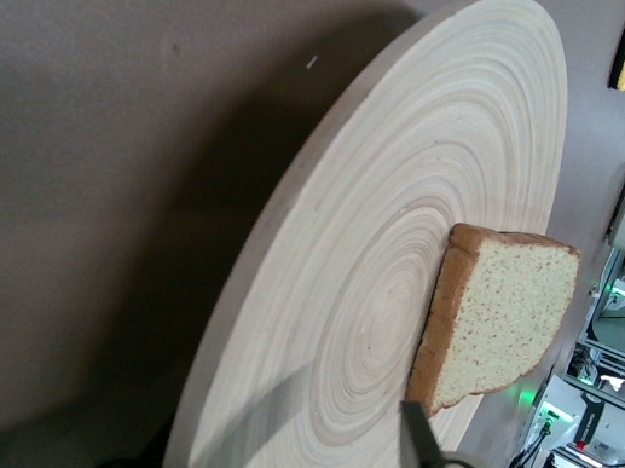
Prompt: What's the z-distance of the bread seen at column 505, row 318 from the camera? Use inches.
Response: 11.2 in

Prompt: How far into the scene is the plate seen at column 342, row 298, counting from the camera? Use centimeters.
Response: 18.4 cm

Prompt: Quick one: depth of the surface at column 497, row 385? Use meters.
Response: 0.308 m

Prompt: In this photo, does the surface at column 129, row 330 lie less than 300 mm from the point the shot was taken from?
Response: Yes

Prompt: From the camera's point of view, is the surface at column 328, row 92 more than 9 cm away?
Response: Yes

